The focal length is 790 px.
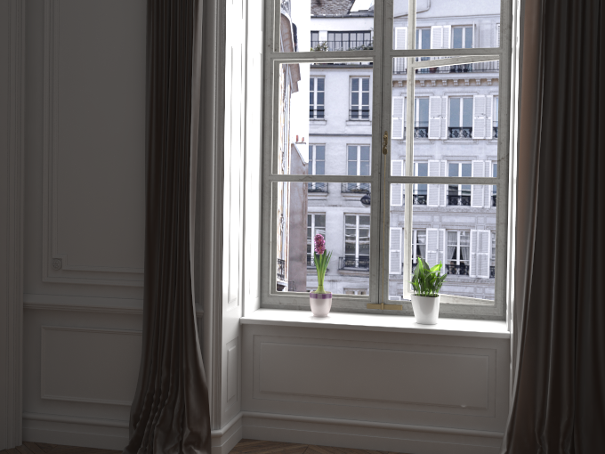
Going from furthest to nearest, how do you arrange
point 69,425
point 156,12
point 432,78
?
point 432,78 > point 69,425 > point 156,12

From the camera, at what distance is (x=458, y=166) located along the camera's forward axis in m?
7.31

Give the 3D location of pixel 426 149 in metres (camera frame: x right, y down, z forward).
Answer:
(1.17, -0.73, 7.38)

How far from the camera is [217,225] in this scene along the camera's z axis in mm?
4121

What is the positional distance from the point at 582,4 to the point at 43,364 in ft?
11.0

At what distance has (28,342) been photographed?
14.5ft

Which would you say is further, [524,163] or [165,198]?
[165,198]

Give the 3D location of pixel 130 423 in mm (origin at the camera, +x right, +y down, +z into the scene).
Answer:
(-908, 1033, 4190)

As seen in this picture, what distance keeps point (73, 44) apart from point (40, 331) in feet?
5.23

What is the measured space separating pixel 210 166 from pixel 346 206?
358 cm

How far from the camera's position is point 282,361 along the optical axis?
14.6 ft

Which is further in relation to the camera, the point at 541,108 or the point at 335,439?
the point at 335,439

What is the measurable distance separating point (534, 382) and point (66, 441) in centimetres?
251

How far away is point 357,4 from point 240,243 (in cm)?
381

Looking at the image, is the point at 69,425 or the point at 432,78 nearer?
the point at 69,425

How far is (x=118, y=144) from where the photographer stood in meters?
4.24

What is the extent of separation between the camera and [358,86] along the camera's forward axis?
7.45 metres

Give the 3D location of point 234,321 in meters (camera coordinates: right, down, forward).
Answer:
(-0.38, 0.52, 4.36)

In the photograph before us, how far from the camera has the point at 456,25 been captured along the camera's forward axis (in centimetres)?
725

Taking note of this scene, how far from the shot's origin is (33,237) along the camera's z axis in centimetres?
438

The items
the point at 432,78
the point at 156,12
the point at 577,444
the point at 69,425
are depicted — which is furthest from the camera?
the point at 432,78

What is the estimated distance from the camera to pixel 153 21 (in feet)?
13.3

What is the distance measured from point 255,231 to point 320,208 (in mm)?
2926
